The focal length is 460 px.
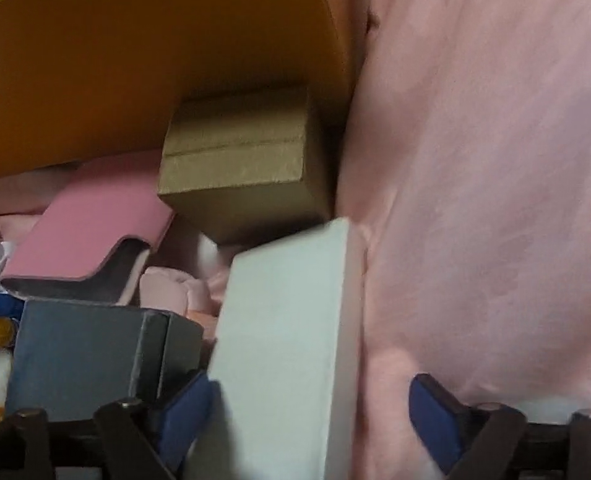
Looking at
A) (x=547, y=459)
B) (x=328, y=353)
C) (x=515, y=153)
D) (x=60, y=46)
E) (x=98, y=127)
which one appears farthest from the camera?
(x=98, y=127)

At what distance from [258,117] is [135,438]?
0.128 m

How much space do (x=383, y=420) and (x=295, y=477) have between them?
4.4 cm

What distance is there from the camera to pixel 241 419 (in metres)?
0.130

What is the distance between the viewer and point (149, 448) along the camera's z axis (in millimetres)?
75

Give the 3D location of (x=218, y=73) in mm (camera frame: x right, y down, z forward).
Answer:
(-32, -70, 183)

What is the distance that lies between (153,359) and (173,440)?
0.126 ft

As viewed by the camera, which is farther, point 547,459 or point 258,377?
point 258,377

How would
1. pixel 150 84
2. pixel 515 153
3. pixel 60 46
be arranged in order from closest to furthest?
1. pixel 515 153
2. pixel 60 46
3. pixel 150 84

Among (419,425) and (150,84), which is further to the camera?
(150,84)

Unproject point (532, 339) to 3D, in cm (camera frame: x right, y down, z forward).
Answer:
(6.0, 2.4, 10.4)

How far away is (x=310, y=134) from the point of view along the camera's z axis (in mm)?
171

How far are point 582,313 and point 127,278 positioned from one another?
0.167m

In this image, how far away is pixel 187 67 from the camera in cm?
18.0

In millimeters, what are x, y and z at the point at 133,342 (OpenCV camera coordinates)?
(-49, 31, 132)

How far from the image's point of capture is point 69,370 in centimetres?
13.7

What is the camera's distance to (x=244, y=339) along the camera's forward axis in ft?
0.488

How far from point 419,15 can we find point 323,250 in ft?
0.309

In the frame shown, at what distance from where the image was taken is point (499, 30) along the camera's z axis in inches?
4.61

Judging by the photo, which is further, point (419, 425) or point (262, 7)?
point (262, 7)

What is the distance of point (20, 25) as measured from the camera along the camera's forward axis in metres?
0.145

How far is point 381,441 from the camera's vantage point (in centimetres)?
14.3

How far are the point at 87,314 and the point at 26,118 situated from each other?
0.129m
